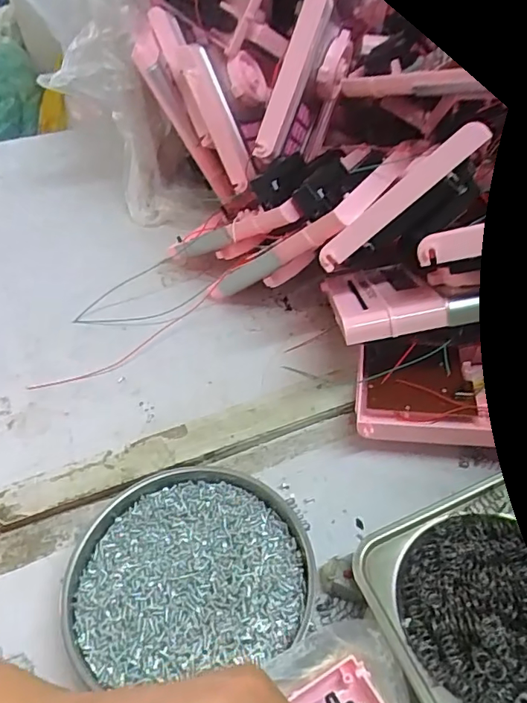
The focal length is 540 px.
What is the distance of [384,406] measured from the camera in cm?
37.8

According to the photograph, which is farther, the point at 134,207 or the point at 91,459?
the point at 134,207

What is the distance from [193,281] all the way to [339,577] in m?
0.305

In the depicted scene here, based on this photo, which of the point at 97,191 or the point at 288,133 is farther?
the point at 97,191

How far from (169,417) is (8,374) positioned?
141 mm

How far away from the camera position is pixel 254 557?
32.0cm

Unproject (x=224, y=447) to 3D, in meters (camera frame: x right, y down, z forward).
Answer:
(-0.028, 0.067, 0.383)

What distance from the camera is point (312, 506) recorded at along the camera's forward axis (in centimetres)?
35.9

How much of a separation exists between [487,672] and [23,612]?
0.834 ft

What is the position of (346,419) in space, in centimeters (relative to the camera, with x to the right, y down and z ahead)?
(6.2, 5.1, 40.4)

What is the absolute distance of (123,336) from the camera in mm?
466

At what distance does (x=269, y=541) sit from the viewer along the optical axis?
325mm

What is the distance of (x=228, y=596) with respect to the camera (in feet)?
1.026

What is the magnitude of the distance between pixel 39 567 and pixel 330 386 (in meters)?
0.233

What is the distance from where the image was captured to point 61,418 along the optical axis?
15.91 inches

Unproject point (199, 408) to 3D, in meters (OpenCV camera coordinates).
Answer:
(-0.048, 0.042, 0.404)

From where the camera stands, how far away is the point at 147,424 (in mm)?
397

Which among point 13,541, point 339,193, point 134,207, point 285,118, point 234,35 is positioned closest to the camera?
point 13,541

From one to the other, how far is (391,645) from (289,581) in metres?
0.065

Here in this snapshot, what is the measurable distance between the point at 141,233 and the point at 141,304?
132 mm

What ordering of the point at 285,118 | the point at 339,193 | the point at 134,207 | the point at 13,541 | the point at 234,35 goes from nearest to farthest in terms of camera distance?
the point at 13,541, the point at 339,193, the point at 285,118, the point at 234,35, the point at 134,207

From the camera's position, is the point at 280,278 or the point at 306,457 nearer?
the point at 306,457

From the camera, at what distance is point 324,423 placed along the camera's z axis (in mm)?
402
